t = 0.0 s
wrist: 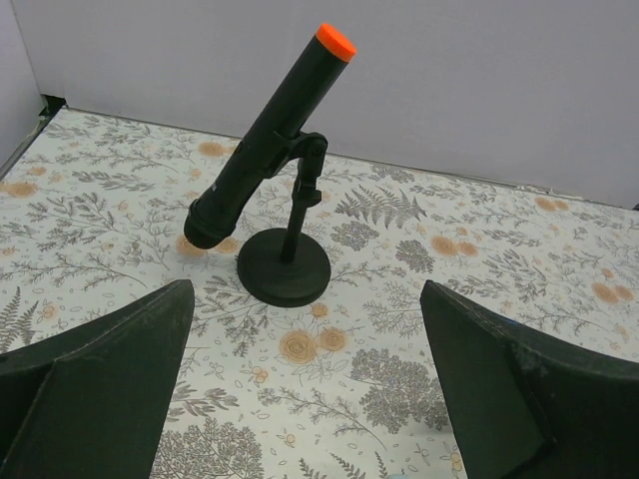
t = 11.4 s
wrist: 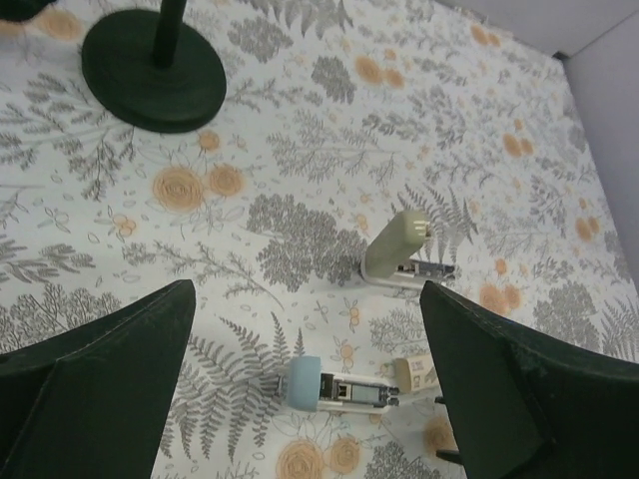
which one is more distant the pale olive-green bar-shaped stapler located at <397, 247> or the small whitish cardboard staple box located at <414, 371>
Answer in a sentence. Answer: Seen from the camera, of the pale olive-green bar-shaped stapler located at <397, 247> and the small whitish cardboard staple box located at <414, 371> the further one is the small whitish cardboard staple box.
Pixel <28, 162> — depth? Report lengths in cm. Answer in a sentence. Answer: From the lens, pixel <28, 162> is about 26.9cm away.
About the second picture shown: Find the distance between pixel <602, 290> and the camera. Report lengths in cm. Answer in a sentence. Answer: By my estimate, pixel <602, 290> is 58.6cm from the camera.
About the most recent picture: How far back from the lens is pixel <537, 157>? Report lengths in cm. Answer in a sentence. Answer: The picture puts pixel <537, 157> at a depth of 60.7cm.
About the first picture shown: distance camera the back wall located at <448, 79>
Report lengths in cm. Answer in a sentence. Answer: In camera coordinates, the back wall located at <448, 79> has a depth of 61.5cm.
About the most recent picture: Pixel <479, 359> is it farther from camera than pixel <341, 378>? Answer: nope
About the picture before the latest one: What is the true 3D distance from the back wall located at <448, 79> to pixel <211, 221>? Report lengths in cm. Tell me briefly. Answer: Straight-line distance, the back wall located at <448, 79> to pixel <211, 221>: 46.0cm.
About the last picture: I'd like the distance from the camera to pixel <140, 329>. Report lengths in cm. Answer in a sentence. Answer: The camera is separated from pixel <140, 329> by 10.2cm.
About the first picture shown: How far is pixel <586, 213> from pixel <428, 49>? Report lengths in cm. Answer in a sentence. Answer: The vector from pixel <586, 213> to pixel <428, 49> has a length of 44.9cm.
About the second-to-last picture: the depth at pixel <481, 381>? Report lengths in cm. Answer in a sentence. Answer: Pixel <481, 381> sits 9.9cm from the camera.
